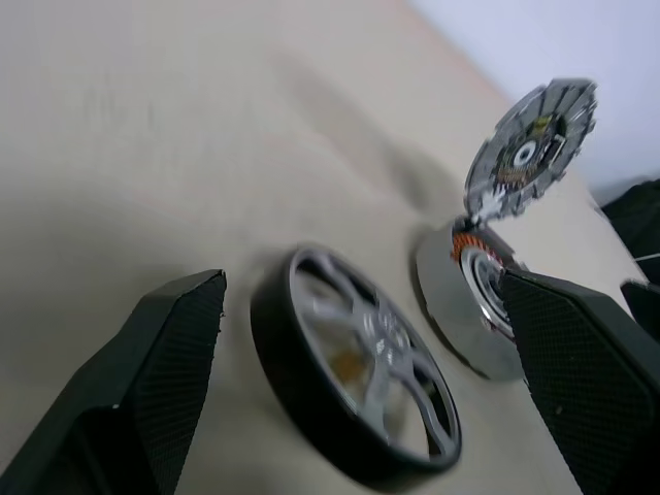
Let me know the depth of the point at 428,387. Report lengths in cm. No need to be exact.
About 15 cm
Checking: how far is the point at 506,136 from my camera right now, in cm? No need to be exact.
About 22 cm
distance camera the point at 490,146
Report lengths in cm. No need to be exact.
About 22 cm
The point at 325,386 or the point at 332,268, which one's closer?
The point at 325,386
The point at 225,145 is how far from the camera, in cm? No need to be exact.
About 18 cm
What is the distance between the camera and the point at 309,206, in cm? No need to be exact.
About 20 cm
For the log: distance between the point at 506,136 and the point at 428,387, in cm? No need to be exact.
About 15 cm
